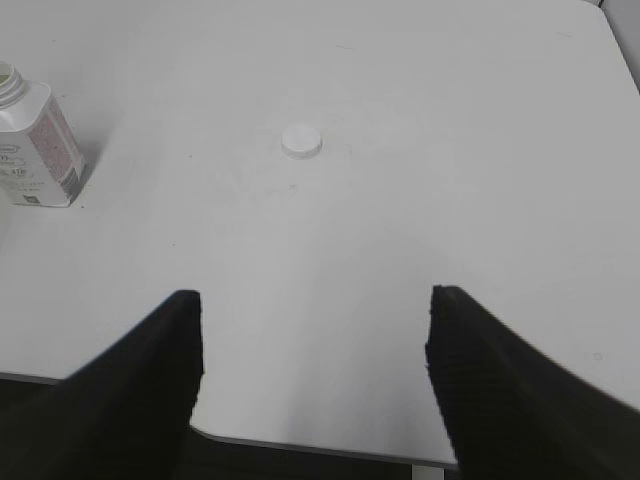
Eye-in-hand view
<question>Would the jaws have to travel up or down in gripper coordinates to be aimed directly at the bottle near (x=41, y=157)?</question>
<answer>down</answer>
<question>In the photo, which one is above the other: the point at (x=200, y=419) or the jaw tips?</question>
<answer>the jaw tips</answer>
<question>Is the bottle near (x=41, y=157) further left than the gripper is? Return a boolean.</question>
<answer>true</answer>
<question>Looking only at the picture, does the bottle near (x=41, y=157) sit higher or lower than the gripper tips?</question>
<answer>higher</answer>
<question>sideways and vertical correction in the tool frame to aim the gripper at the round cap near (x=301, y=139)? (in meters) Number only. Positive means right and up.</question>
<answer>(-0.009, -0.055)</answer>
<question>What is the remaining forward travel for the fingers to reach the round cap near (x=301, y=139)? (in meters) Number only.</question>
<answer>0.383</answer>
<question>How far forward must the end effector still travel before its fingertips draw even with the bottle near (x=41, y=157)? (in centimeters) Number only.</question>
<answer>28.4</answer>
